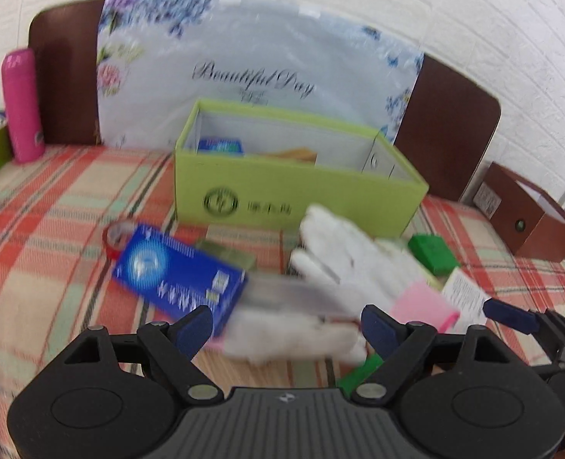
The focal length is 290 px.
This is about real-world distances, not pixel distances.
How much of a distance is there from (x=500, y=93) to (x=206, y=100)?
0.534 meters

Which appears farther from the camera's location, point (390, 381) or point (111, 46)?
point (111, 46)

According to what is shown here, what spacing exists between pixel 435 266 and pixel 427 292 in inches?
3.66

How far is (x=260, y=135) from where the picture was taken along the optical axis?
1.289 ft

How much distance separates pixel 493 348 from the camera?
0.225ft

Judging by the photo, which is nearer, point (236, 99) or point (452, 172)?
point (236, 99)

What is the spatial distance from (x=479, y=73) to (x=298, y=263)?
1.577ft

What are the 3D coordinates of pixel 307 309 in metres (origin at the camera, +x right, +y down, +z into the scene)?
(0.020, 0.064, 0.222)

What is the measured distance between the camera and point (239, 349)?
0.640ft

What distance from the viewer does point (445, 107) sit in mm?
393

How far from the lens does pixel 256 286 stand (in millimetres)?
219

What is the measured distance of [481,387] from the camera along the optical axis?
1.96 inches

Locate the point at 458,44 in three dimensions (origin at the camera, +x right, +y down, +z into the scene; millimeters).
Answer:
(294, -316, 335)

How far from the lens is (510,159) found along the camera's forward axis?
48.1cm

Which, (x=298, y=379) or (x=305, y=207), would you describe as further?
(x=305, y=207)

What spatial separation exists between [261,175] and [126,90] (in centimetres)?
27.4

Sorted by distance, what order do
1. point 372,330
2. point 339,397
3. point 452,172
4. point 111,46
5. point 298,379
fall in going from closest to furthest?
point 339,397
point 372,330
point 298,379
point 111,46
point 452,172

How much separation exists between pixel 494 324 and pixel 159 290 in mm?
391

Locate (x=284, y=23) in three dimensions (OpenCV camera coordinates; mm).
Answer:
(2, -276, 310)

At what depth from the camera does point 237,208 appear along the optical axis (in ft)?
0.943

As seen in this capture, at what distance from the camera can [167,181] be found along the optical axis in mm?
346

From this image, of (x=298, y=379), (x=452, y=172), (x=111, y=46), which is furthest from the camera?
(x=452, y=172)

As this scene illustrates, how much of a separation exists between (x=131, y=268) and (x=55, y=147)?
36.0 centimetres
